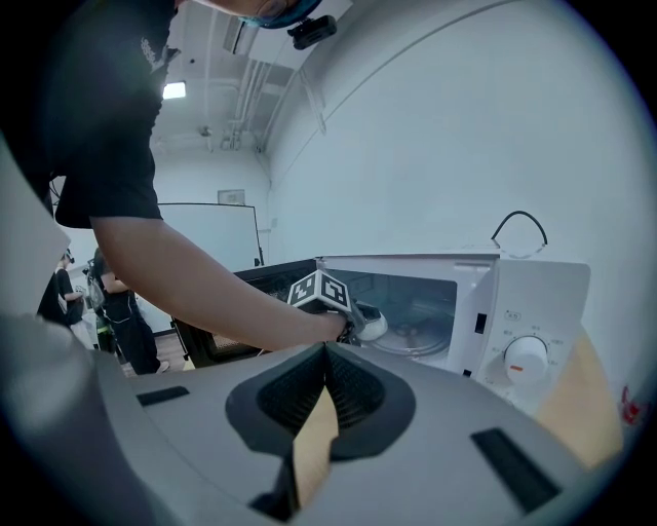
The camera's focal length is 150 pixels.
From this vantage point, how far off is point [327, 132]?
Along the camera's viewing axis, point [327, 132] is 1028 millimeters out.

what is distance of the bowl seen at [374, 326] to the camera
Looking through the camera, the bowl seen at [374, 326] is about 304 millimeters away.

Okay, point [288, 209] versus point [394, 289]: which one's closer to the camera?
The nearer to the camera, of point [288, 209] and point [394, 289], is point [394, 289].

